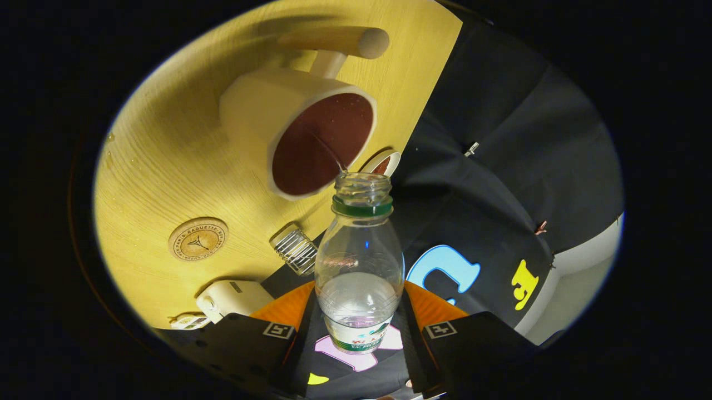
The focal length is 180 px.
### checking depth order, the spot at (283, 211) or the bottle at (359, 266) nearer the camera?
bottle at (359, 266)

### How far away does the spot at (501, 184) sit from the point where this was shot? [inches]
31.0

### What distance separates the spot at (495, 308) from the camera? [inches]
22.0

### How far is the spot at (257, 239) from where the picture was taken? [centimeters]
30.1

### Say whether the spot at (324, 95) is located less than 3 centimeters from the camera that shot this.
no

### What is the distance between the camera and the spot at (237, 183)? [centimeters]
18.0

